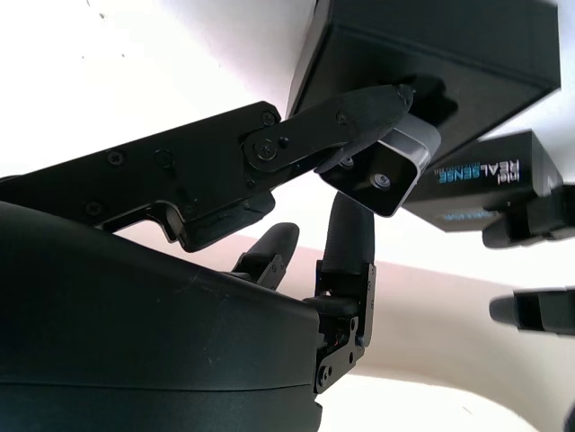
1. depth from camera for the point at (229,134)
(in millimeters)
86 mm from the camera.
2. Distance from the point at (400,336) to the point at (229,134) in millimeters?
Roughly 1010 mm.
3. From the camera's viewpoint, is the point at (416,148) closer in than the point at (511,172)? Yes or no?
yes
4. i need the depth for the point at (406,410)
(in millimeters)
The camera is 862 mm from the point at (406,410).
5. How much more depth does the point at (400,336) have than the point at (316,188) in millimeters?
Looks like 593 mm.
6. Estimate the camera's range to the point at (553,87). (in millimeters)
Its depth is about 123 mm.
